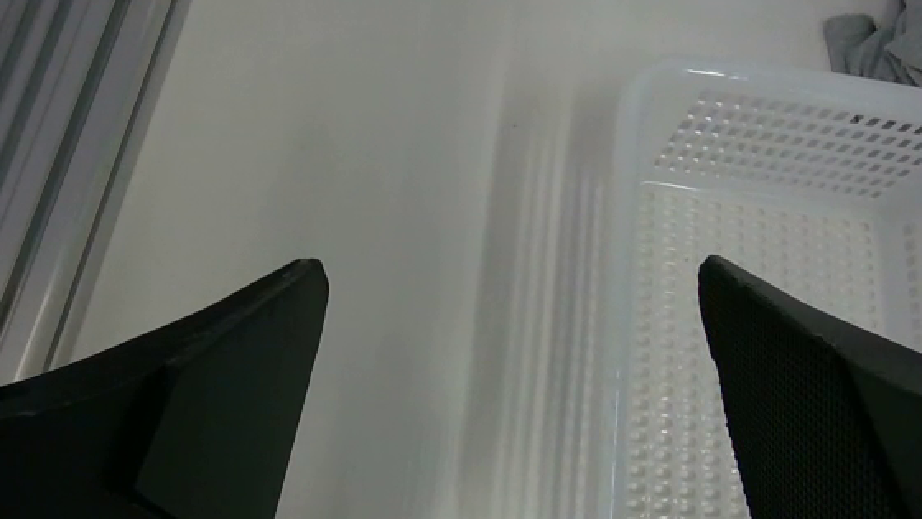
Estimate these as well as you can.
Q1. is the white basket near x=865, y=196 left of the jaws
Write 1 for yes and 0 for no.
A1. 0

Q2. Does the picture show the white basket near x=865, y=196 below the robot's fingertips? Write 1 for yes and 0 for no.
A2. 0

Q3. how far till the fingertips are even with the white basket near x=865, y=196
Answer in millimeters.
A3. 197

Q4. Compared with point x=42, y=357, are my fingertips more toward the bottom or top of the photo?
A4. top

